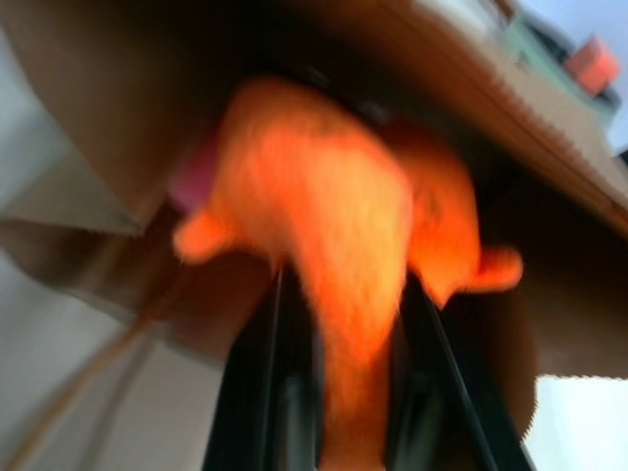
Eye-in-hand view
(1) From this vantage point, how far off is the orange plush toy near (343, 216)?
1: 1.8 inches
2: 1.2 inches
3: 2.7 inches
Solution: 3
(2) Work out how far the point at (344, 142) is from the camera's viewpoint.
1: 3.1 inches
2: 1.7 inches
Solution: 1
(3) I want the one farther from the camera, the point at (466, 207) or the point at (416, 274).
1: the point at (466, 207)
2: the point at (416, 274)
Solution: 1
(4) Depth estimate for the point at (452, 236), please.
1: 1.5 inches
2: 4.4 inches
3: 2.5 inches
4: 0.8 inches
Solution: 2
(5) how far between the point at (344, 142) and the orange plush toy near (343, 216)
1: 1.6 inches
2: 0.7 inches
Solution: 2
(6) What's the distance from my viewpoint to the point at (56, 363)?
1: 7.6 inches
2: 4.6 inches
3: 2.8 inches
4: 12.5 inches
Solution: 2
